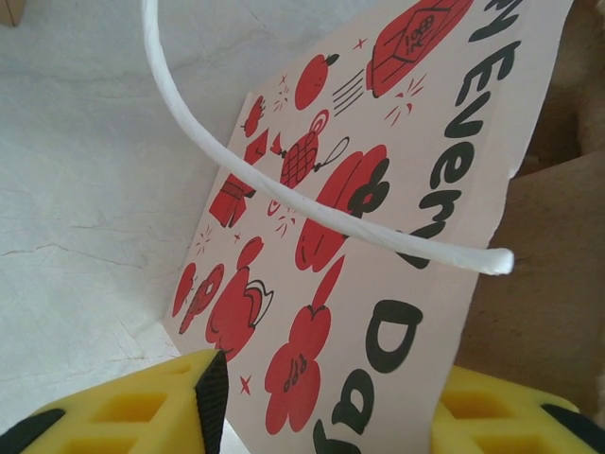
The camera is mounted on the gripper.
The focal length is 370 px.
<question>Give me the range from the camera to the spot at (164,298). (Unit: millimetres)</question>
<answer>285</answer>
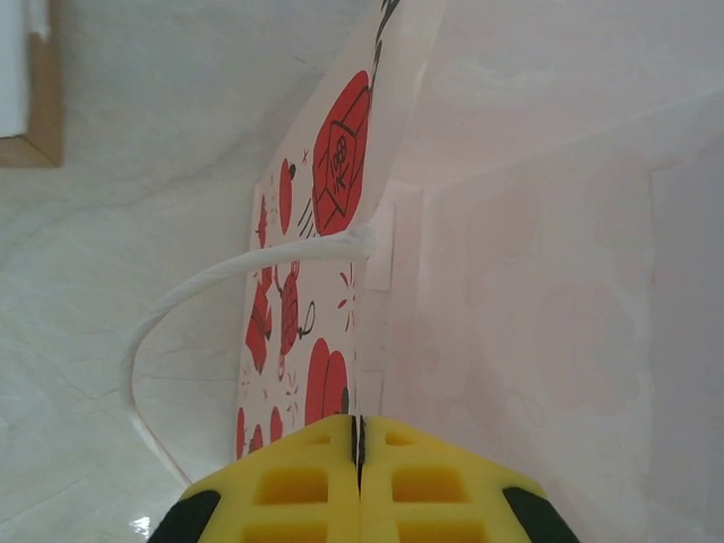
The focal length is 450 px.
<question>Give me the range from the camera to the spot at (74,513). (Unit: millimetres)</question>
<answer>284</answer>
